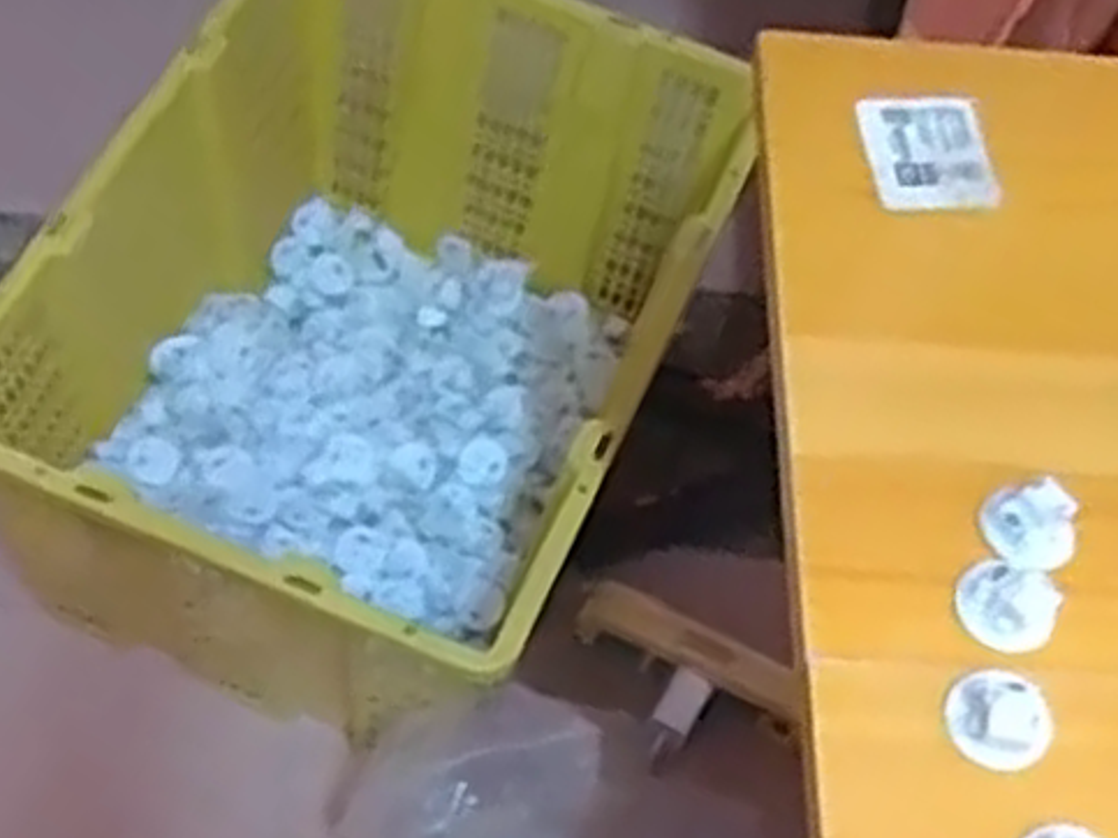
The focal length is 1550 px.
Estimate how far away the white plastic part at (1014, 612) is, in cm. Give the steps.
Opposite edges: (953, 592), (1056, 622)
Real size ≈ 3.6 cm
Apparent size = √((1056 - 953)² + (622 - 592)²) = 107 px
Depth = focal length · real size / apparent size = 1550 · 3.6 / 107 = 52.1 cm
